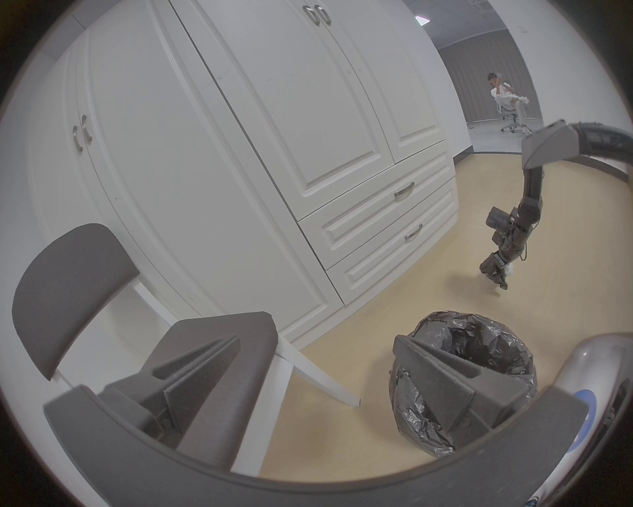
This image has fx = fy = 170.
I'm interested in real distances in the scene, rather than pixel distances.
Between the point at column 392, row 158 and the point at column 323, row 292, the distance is 51.7 centimetres.
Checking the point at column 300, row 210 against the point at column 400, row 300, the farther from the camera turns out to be the point at column 400, row 300.
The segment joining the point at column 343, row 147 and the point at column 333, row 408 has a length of 77.6 centimetres.
